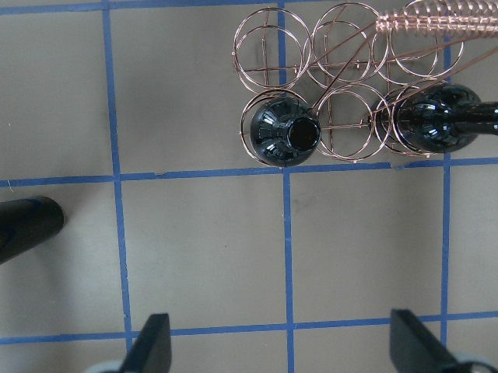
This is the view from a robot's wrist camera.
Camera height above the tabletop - 52 cm
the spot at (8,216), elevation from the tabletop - 11 cm
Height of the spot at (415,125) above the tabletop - 15 cm
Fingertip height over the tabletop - 37 cm
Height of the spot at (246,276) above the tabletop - 0 cm
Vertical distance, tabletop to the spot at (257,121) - 16 cm
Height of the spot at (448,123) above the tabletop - 18 cm
